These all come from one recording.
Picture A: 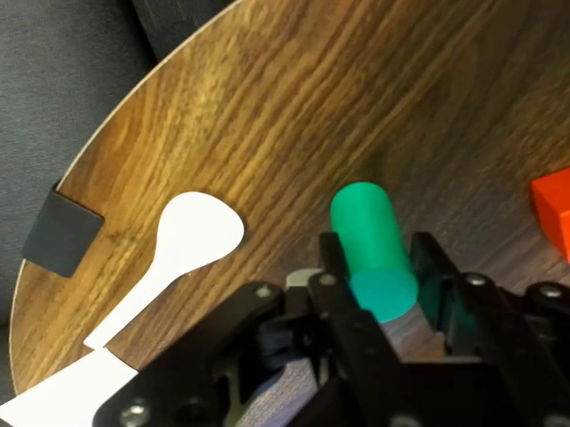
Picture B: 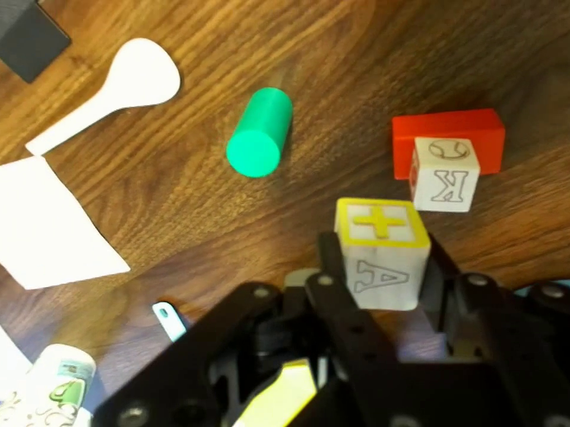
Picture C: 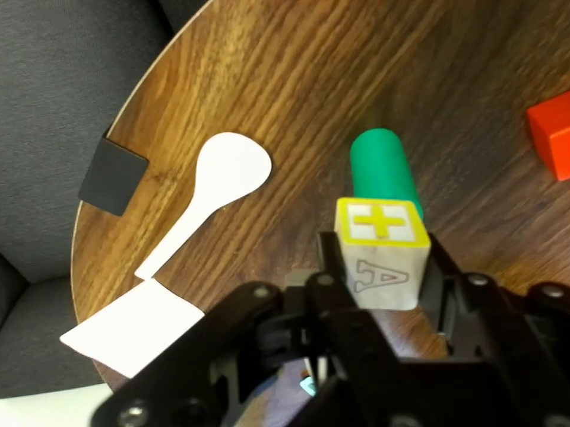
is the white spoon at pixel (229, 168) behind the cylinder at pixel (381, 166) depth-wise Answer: yes
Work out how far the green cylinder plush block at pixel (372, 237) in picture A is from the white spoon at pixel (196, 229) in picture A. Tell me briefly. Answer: About 8.5 cm, straight-line.
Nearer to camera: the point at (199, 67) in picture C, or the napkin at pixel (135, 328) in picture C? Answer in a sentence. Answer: The point at (199, 67) in picture C is the nearer one.
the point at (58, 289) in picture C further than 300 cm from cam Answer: no
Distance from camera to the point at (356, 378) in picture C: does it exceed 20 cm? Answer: no
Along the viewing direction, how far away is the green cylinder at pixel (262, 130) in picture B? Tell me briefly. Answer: Close to 22.5 cm.
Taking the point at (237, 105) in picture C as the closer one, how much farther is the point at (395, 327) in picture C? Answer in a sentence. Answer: The point at (395, 327) in picture C sits 10.9 cm further back.
